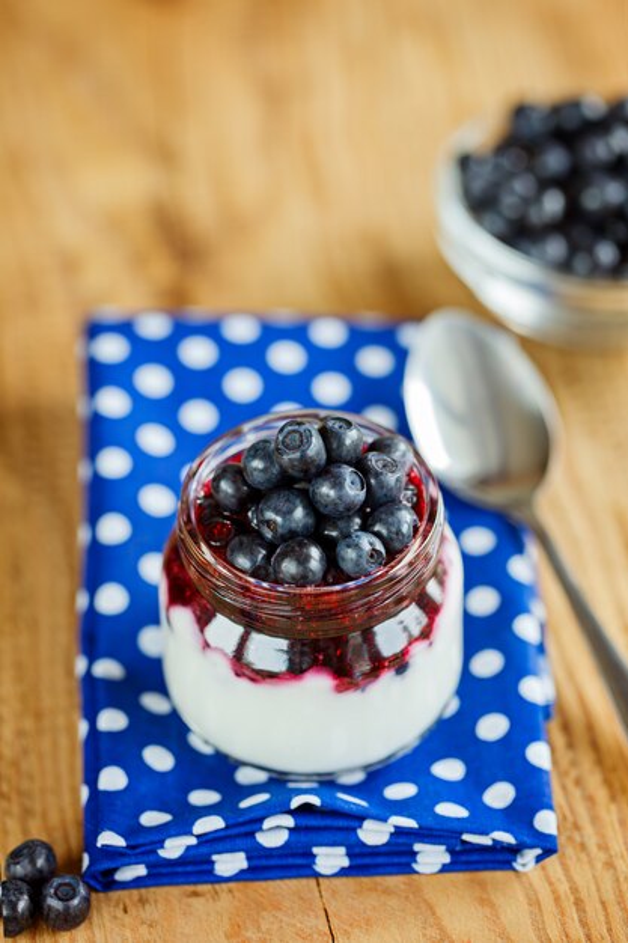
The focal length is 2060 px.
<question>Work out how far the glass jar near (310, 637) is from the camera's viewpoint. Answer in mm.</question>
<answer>465 millimetres</answer>
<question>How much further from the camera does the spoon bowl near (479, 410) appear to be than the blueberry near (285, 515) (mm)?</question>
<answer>114 millimetres</answer>
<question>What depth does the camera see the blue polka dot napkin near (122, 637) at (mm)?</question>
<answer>520 millimetres</answer>
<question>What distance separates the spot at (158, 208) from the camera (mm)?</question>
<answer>676 millimetres</answer>
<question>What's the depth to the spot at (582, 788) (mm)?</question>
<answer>507 millimetres</answer>
